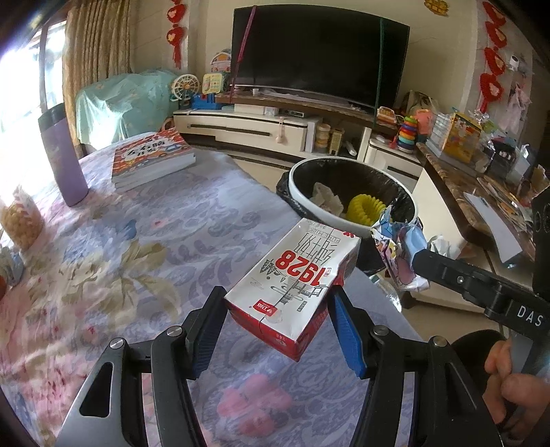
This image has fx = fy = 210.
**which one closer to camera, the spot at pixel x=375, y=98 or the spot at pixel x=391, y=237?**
the spot at pixel x=391, y=237

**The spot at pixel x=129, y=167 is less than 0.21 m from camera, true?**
no

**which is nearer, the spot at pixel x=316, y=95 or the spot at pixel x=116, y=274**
the spot at pixel x=116, y=274

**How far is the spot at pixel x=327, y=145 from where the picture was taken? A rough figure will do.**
roughly 1.28 m

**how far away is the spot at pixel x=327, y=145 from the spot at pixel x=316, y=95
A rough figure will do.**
roughly 0.37 m

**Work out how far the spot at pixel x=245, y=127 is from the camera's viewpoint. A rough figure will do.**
roughly 1.31 m

